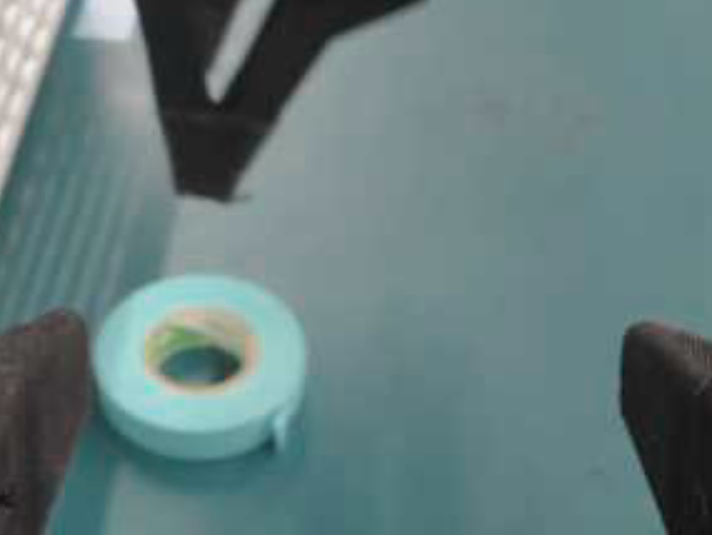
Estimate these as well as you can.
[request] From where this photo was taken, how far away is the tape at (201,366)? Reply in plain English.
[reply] It's 407 millimetres away.
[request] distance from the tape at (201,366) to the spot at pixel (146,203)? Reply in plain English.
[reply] Best guess: 62 millimetres.
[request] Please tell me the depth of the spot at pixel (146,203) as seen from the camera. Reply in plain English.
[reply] Roughly 447 millimetres from the viewpoint.
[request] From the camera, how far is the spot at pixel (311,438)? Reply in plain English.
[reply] It's about 393 millimetres away.
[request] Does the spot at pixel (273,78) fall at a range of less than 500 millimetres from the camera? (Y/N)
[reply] Y
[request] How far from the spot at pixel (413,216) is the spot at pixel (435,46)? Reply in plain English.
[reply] ~78 millimetres
